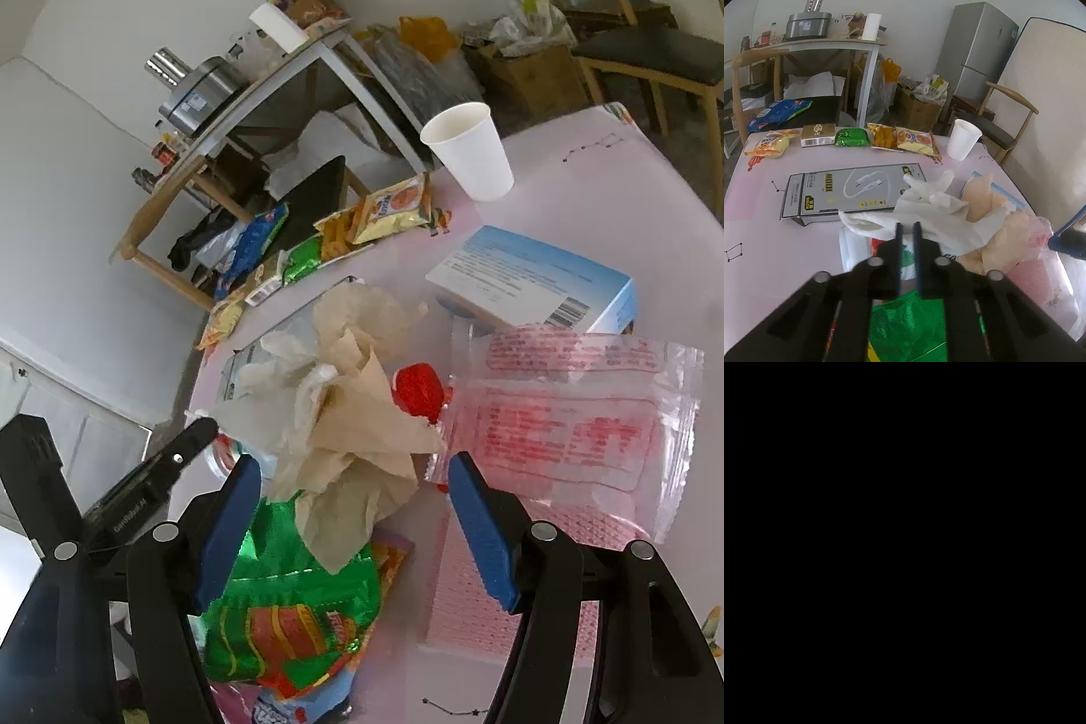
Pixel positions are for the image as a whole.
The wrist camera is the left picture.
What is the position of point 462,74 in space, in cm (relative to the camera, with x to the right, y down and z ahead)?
(43.7, -124.9, 114.4)

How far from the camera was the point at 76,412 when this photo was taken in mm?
1461

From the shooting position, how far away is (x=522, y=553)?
7.0cm

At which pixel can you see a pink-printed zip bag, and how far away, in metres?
(567, 421), 0.134 metres

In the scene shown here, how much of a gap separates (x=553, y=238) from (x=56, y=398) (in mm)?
2107

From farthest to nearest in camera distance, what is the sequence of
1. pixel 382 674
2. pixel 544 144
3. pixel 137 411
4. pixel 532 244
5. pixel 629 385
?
1. pixel 137 411
2. pixel 544 144
3. pixel 532 244
4. pixel 382 674
5. pixel 629 385

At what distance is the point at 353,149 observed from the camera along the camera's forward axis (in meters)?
1.32

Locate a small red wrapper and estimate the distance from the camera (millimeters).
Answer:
[418,389], 212 millimeters

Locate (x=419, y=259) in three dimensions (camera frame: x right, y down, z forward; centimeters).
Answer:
(5.6, -9.7, 33.1)

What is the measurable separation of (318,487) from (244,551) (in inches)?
4.68

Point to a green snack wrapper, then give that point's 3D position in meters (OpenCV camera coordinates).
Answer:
[286,579], at (-0.048, 0.141, 0.201)

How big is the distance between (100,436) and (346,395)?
78.92 inches

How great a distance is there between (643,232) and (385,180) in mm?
1276

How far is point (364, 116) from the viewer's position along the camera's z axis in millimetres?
1245

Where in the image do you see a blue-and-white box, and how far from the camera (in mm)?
(532,281), 196 mm

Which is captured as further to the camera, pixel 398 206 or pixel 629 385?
pixel 398 206

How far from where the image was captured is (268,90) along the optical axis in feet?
2.37

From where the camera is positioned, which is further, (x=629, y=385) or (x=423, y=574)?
(x=423, y=574)

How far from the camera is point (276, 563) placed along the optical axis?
0.21 m

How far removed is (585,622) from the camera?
104 mm

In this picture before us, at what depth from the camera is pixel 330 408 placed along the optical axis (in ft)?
0.59
